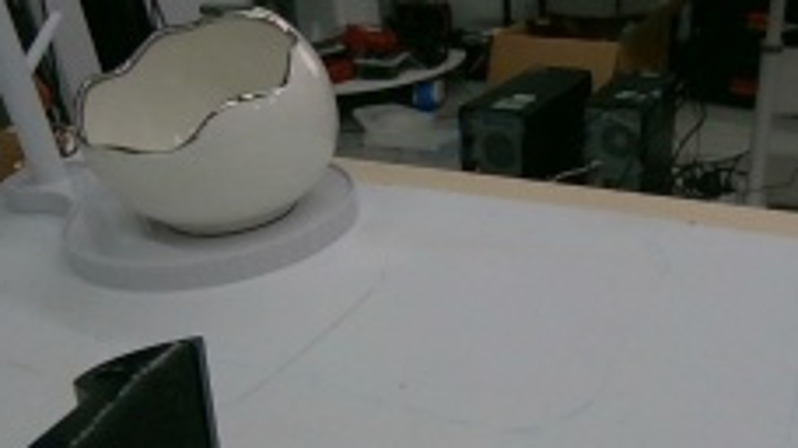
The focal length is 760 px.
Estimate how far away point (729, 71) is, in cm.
262.0
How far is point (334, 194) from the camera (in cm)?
45.0
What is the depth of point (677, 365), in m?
0.309
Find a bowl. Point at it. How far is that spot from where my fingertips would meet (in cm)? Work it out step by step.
Where the fingertips would meet: at (557, 379), depth ~ 11.2 cm
Bowl: at (166, 99), depth ~ 44.5 cm
Ahead = object depth - fingertip depth = 44.5 - 11.2 = 33.3 cm
Right of the fingertips ~ -20.3 cm
Down from the fingertips ~ -14.5 cm
Distance = sqrt(ahead**2 + right**2 + down**2) = sqrt(33.3**2 + (-20.3)**2 + (-14.5)**2) = 41.6 cm
